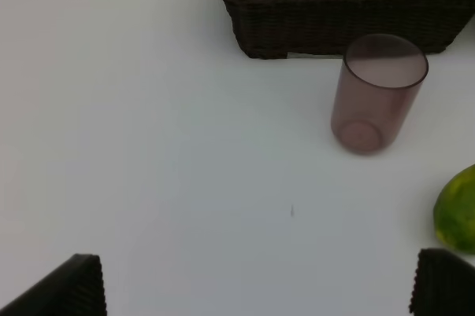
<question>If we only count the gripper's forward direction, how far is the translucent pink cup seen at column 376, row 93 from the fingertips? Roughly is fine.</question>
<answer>10 inches or so.</answer>
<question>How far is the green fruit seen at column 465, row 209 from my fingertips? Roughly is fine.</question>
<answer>About 11 inches from the green fruit seen at column 465, row 209.</answer>
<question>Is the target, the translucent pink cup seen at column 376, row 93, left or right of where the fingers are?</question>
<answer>Right, judging by the image.</answer>
